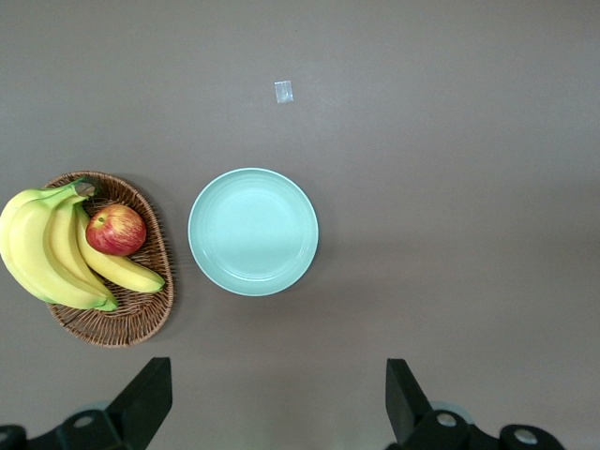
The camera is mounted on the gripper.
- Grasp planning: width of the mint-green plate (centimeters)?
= 19.6
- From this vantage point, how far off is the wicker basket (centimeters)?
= 59.2
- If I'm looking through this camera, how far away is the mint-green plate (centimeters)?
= 57.1
